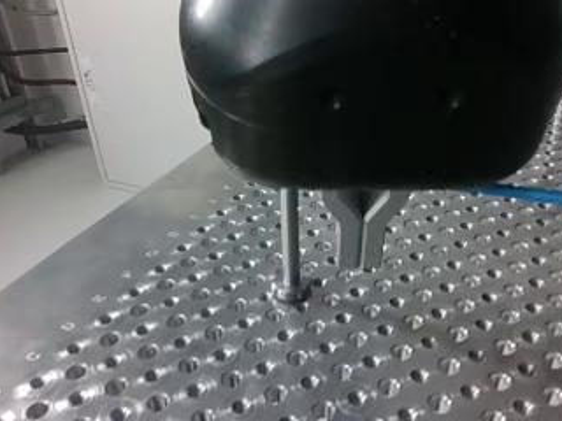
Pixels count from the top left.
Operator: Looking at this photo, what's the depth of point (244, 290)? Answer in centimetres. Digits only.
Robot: 26.4
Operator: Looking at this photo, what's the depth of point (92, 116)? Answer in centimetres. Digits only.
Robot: 167.0
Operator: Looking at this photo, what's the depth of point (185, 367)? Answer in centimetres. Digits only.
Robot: 22.5
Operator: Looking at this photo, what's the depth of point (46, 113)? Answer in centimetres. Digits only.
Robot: 199.1
